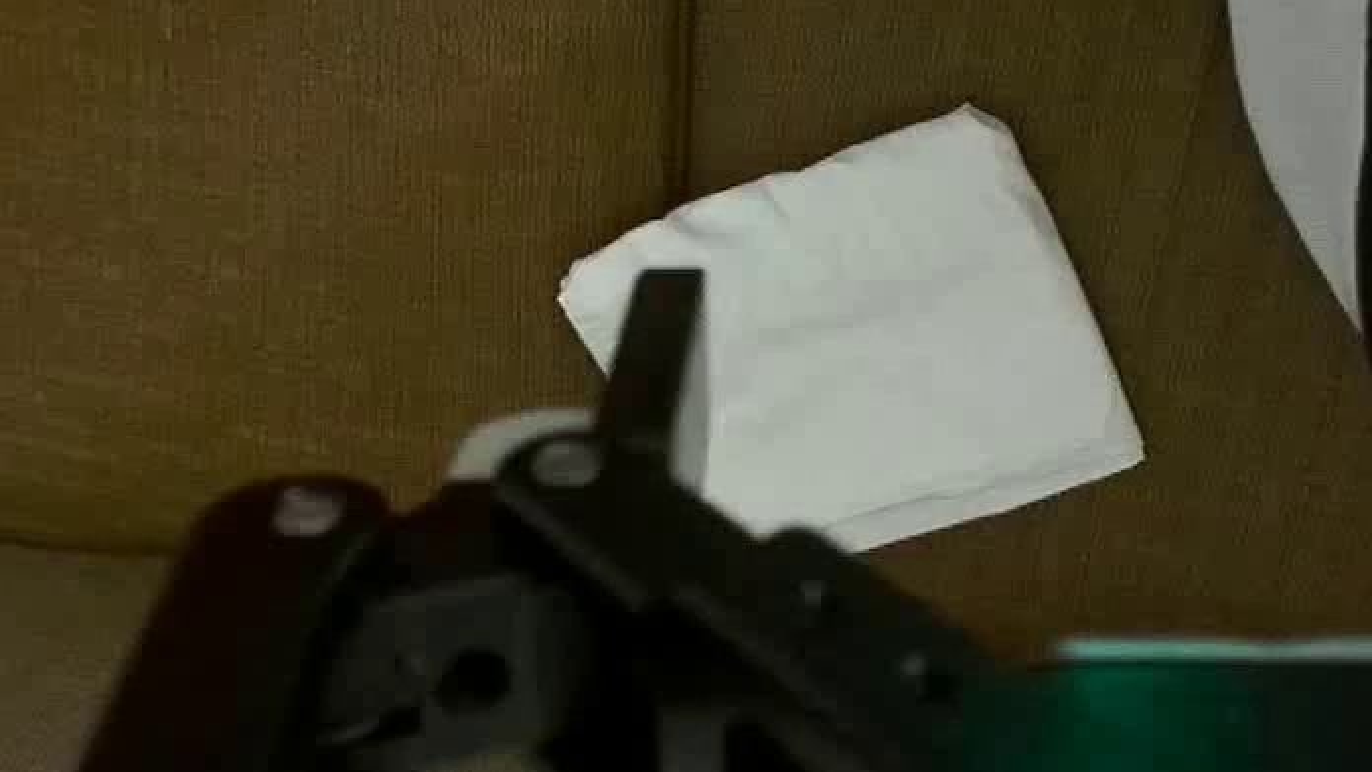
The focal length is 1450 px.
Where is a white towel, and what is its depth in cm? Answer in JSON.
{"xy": [914, 389], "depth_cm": 70.9}
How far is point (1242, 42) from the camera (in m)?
0.643
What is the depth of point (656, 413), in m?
0.126
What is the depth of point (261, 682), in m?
0.090
